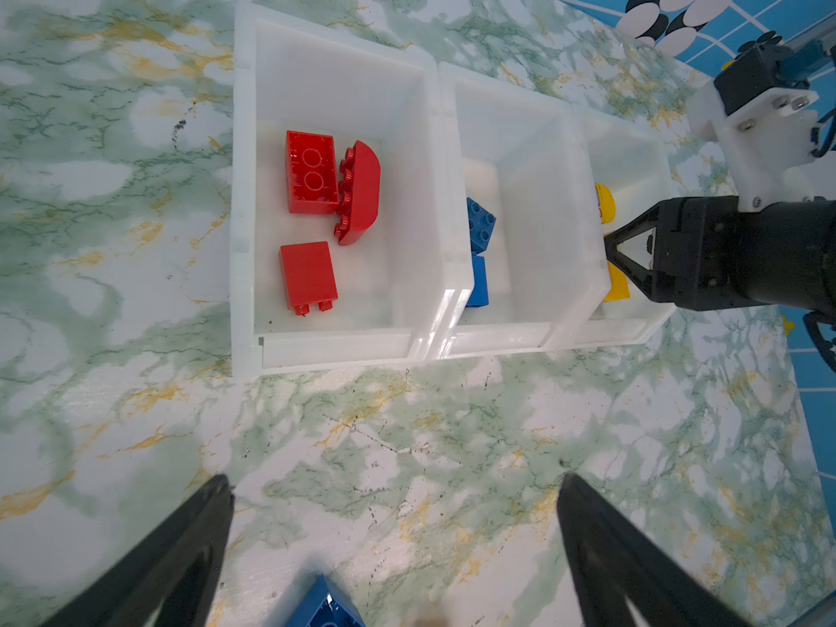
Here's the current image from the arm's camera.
Question: left or right: the red bin @ (244, 217) position relative to gripper in the image?
Answer: left

Question: Does a move to the right take the gripper away from the upturned red block @ (310, 173)? True or false?
Answer: true

Question: From the camera's perspective, does the hand sit right or left of the blue bin @ (521, 162)?
Answer: left

